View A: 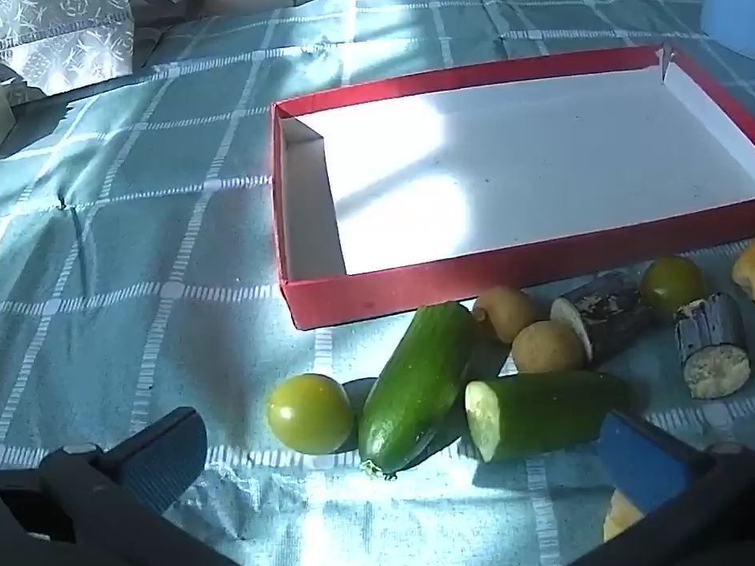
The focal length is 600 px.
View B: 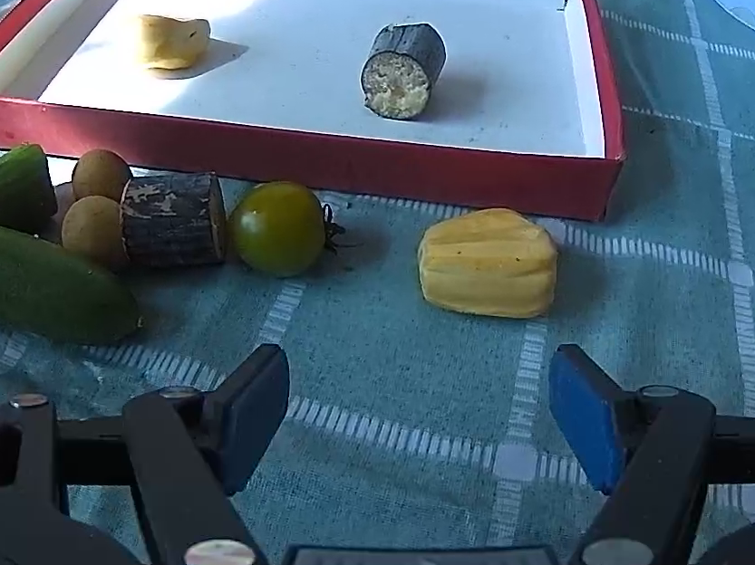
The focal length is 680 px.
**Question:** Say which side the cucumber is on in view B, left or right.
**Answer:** left

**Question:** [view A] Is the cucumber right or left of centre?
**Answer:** right

